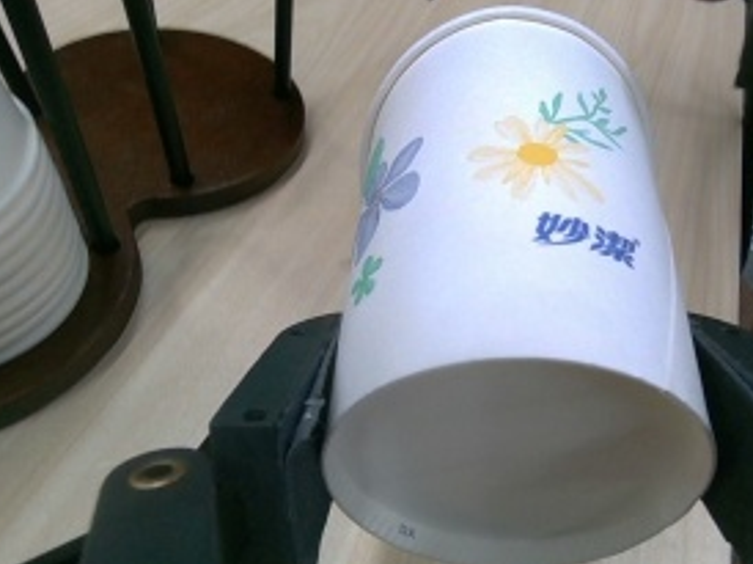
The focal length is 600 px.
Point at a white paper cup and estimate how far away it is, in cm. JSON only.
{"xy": [520, 444], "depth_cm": 7.0}
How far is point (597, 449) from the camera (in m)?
0.07
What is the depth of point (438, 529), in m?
0.08
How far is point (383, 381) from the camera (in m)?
0.06
